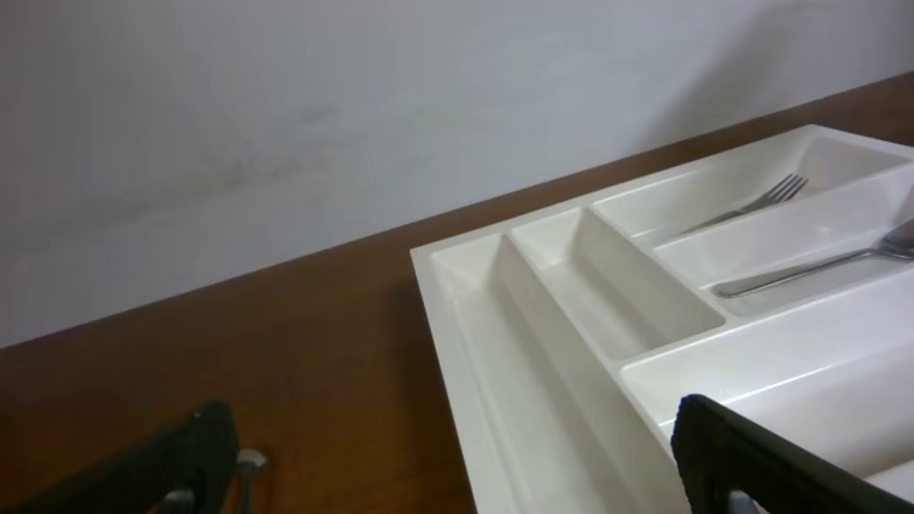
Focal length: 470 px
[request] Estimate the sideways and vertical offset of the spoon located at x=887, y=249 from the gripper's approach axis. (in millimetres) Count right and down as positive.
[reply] (339, 81)
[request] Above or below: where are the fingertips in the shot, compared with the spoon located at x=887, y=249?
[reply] below
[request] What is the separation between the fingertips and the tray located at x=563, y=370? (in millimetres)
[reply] 241
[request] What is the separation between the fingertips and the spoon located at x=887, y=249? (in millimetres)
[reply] 434
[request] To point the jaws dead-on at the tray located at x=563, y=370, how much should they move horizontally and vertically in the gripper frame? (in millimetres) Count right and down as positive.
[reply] (73, 139)
